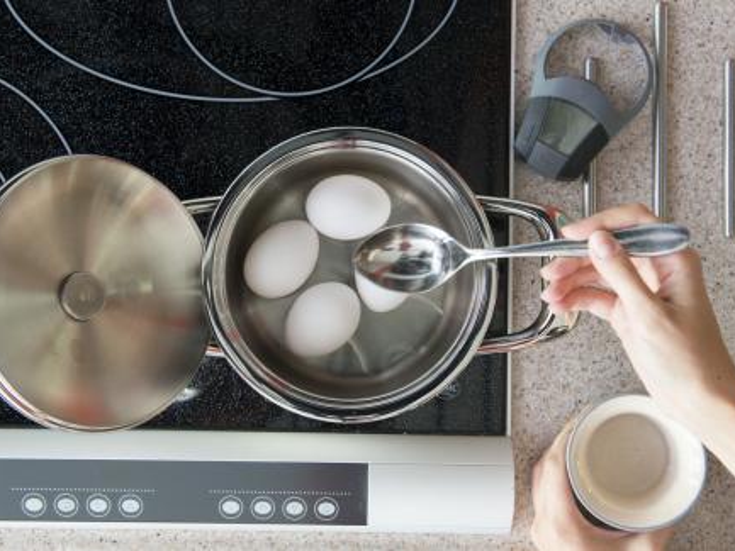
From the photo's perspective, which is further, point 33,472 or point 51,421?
point 33,472

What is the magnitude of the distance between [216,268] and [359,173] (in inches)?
5.7

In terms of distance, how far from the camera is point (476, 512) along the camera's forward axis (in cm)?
73

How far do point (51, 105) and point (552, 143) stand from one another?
0.44 metres

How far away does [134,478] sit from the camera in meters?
0.72

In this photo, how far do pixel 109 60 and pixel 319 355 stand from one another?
12.7 inches

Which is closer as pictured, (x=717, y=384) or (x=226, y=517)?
(x=717, y=384)

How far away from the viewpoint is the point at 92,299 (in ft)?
2.03

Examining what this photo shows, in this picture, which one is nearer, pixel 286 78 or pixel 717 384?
pixel 717 384

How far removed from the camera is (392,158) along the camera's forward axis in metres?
0.68

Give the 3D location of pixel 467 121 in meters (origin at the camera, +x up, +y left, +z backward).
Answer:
(0.14, -0.09, -0.76)

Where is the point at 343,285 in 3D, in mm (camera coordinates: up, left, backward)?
(-9, 20, -715)

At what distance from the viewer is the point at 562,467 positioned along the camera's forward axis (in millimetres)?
709

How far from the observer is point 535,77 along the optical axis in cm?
75

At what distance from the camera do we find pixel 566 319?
0.67 meters

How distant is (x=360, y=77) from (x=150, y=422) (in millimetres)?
357

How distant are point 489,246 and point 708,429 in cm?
20

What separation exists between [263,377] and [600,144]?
343mm

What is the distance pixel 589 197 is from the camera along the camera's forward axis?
0.76 metres

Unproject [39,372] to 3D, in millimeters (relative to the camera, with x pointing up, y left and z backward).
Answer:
(-66, 225, -585)

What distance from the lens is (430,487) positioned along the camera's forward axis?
2.37 ft
